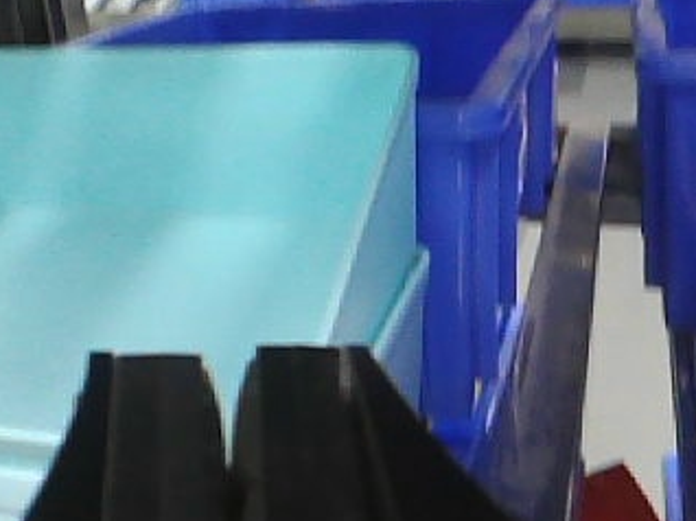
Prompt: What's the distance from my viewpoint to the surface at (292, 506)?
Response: About 98 mm.

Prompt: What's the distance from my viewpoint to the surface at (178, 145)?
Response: About 542 mm.

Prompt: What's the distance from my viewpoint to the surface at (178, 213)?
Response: About 563 mm.

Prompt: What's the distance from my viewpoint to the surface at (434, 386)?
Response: About 588 mm.

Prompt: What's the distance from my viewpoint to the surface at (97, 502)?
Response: About 97 mm.

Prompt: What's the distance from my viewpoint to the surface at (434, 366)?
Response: About 583 mm.

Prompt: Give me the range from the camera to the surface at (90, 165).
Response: Looks like 558 mm.

